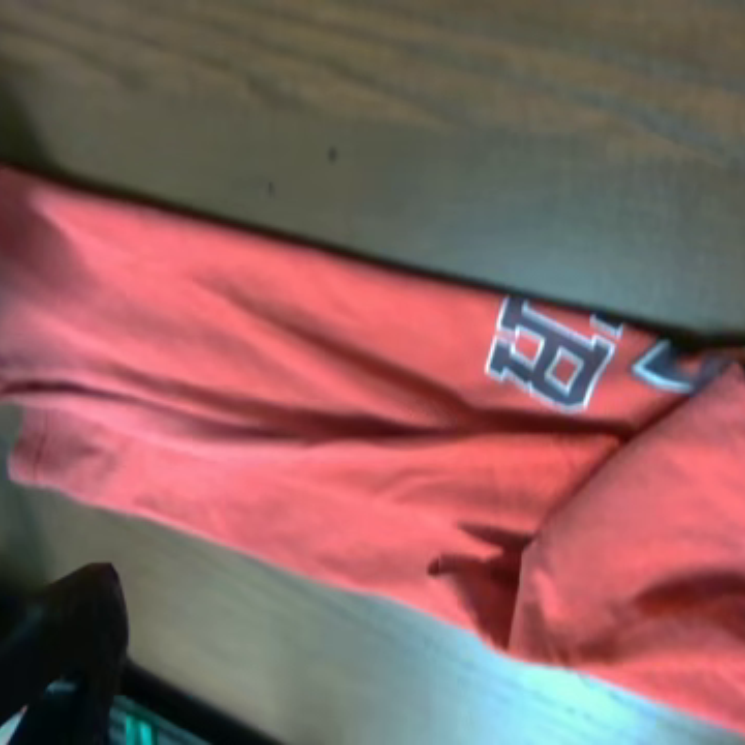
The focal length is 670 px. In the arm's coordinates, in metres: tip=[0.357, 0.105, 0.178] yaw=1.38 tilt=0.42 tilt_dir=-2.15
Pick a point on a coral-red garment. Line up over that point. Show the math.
Coral-red garment: pixel (450, 443)
Where the gripper would land: (639, 342)
Gap right in the picture ≈ -0.074 m
Gap up in the picture ≈ -0.049 m
Picture right, in the arm's axes = (cos(yaw), sin(yaw)) = (cos(1.38), sin(1.38)) = (0.190, 0.982)
Picture up, in the arm's axes = (-sin(yaw), cos(yaw)) = (-0.982, 0.190)
Move = gap right × picture right + gap up × picture up = -0.074 × (0.190, 0.982) + (-0.049) × (-0.982, 0.190) = (0.034, -0.082) m
Target = tip + move = (0.357, 0.105) + (0.034, -0.082) = (0.391, 0.023) m
Distance to move = √(0.034² + (-0.082)²) = 0.089 m
Lined up already (within 0.02 m)? 0.089 ≥ 0.02, so no
